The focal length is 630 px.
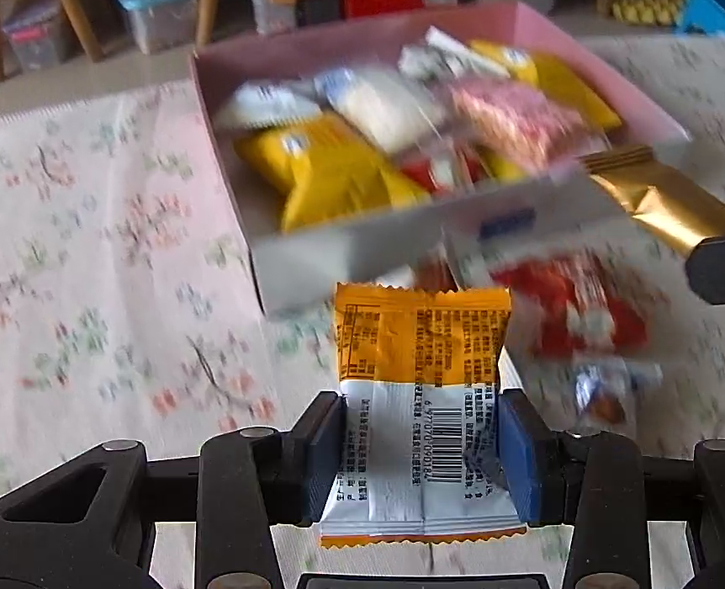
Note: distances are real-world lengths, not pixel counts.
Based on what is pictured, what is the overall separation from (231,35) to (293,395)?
107.8 centimetres

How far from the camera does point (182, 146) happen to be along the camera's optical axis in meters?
0.385

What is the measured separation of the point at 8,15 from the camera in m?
1.019

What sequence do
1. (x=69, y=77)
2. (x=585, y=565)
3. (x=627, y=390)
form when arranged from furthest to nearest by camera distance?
(x=69, y=77) → (x=627, y=390) → (x=585, y=565)

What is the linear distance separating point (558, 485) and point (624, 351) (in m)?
0.196

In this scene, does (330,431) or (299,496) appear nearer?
(299,496)

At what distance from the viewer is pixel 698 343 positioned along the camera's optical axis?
0.904 ft

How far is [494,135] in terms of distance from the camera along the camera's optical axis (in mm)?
313

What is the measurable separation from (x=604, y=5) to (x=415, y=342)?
1.369 meters

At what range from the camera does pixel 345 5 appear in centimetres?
113.1

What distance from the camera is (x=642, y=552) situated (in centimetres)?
6.6

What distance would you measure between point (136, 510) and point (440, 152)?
0.252 metres

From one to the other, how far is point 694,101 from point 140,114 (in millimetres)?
423

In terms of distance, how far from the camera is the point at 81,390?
26.6cm

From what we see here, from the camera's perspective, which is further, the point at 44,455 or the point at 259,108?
the point at 259,108

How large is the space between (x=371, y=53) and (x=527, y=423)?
0.359 metres

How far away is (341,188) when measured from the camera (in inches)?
11.21

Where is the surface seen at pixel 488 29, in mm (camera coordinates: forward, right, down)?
(436, 92, -199)

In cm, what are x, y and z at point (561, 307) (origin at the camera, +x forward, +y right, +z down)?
(25.8, 8.4, 0.6)

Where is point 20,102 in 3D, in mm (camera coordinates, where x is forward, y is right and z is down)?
(1024, -657, -348)

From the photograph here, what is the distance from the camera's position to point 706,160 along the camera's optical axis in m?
0.381

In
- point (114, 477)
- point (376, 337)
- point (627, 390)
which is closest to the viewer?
point (114, 477)
